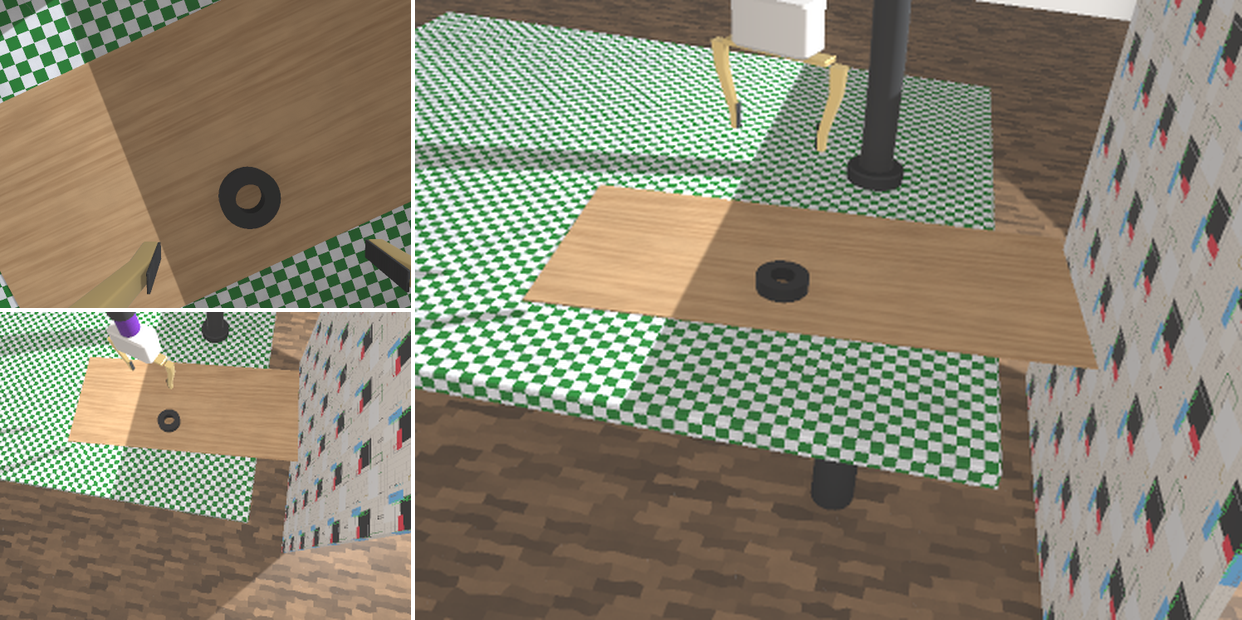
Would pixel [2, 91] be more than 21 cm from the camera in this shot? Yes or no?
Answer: yes
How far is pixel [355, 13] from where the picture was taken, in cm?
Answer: 33.0
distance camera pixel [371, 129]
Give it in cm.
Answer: 34.1
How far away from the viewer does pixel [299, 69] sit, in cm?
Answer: 33.2
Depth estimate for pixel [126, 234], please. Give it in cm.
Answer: 33.8
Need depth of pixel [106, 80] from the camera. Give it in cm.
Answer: 32.4
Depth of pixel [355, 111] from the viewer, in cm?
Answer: 33.8
